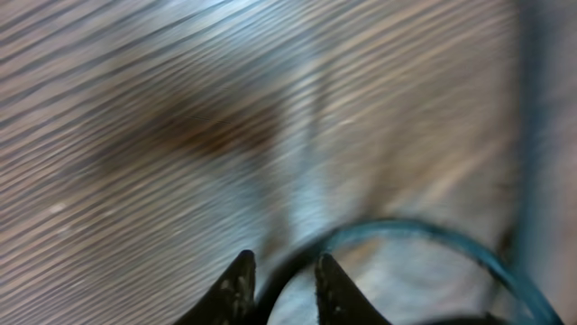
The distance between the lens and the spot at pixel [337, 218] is 6 inches.
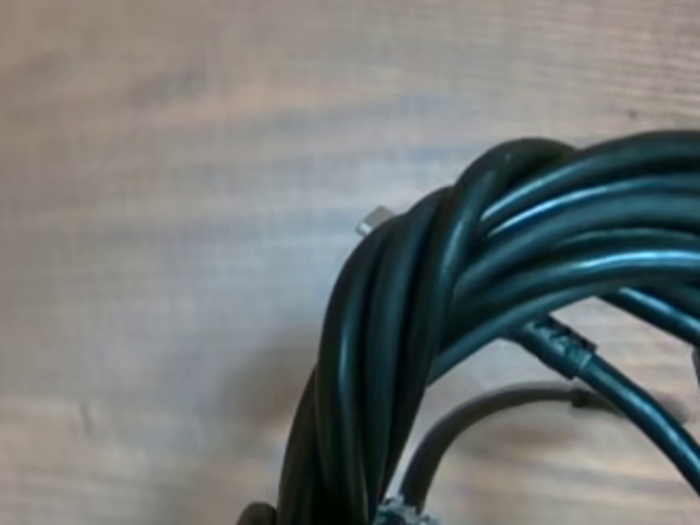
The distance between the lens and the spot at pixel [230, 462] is 9 inches.
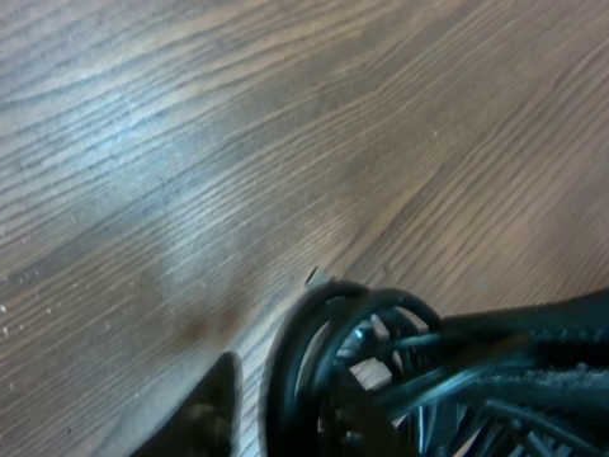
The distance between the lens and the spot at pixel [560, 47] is 14 inches.
